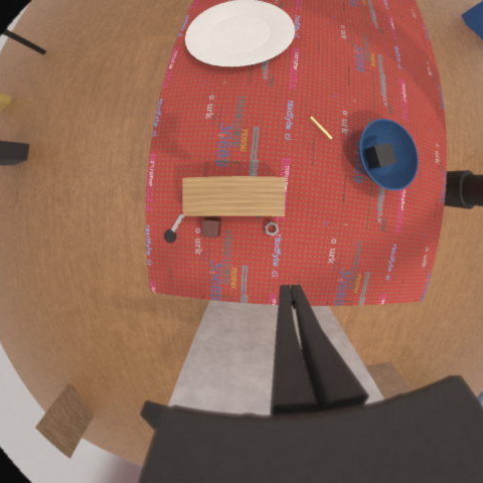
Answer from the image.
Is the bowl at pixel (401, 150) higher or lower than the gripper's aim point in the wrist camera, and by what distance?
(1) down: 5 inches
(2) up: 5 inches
2
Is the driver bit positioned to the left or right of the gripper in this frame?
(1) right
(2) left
1
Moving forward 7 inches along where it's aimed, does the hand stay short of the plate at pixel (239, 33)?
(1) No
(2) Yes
2
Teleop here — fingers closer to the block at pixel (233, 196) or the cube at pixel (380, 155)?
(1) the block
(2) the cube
1
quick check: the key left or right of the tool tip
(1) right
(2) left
2
